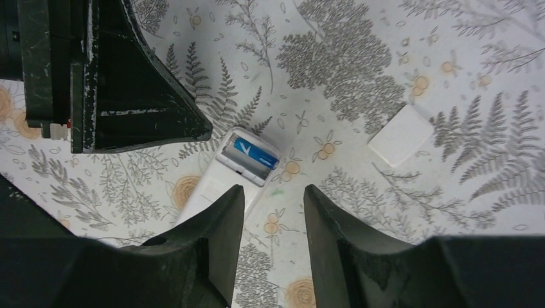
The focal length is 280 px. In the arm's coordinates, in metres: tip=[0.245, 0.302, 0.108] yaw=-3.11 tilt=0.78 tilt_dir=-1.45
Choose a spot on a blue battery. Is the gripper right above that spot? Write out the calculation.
Blue battery: pixel (245, 147)
Where the gripper would land: (285, 165)
Offset right in the image ≈ -0.033 m
Offset up in the image ≈ 0.018 m
Image right, in the arm's axes = (cos(yaw), sin(yaw)) = (cos(-3.11), sin(-3.11)) = (-1.000, -0.032)
Image up, in the arm's axes = (-sin(yaw), cos(yaw)) = (0.032, -1.000)
Move = offset right * image right + offset up * image up = -0.033 * (-1.000, -0.032) + 0.018 * (0.032, -1.000) = (0.034, -0.017) m
Target = tip + move = (0.245, 0.302) + (0.034, -0.017) = (0.279, 0.285) m
Distance to move = sqrt(0.034^2 + (-0.017)^2) = 0.038 m
Lined up (within 0.02 m)? 0.038 >= 0.02, so no
